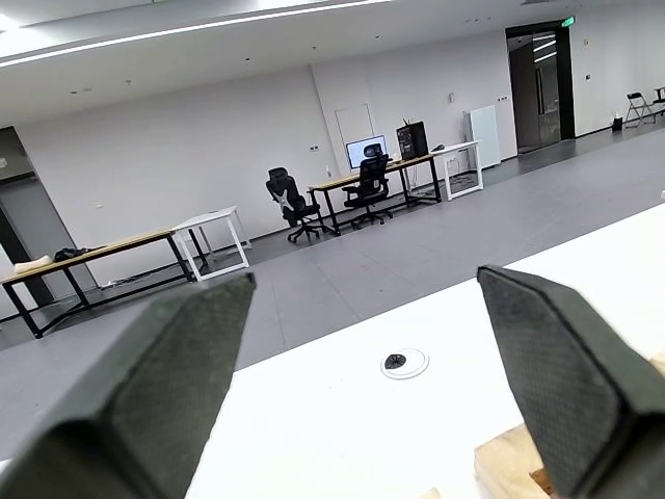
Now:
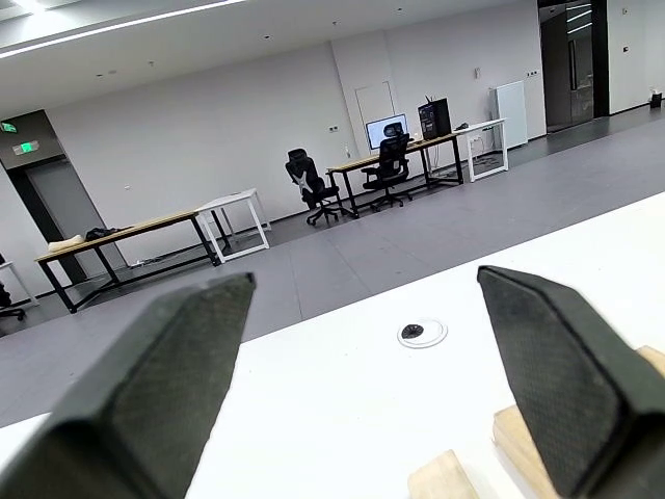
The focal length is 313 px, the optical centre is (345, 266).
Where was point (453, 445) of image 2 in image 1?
[437, 483]
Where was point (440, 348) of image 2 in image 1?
[423, 379]
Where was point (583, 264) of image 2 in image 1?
hidden
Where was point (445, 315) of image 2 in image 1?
[427, 343]
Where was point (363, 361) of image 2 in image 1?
[346, 394]
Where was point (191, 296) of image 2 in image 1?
on the gripper
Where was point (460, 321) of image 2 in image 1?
[443, 350]
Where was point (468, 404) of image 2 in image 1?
[453, 441]
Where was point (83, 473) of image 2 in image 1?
on the gripper
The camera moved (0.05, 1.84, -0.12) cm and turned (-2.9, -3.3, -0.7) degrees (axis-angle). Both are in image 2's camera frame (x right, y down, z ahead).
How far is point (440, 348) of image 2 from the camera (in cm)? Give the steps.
In image 1: (423, 379)
Lens distortion: small
With the camera's turn undone = (423, 379) rotated by (2.9, 3.3, 0.7) degrees = (440, 364)
Shift in y = 364 − 348 = 16 px
Pixels from centre = 364 − 266 = 98 px
Depth = (focal length × move down − pixels from centre × move ahead) / shift = (313 × 1.84 − 98 × (-0.12)) / 16 = (575.92 − (-11.76)) / 16 = 587.68 / 16 = 36.7 cm
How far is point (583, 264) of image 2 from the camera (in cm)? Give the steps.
In image 1: hidden, so can't triangulate
Depth ≈ 45.3 cm
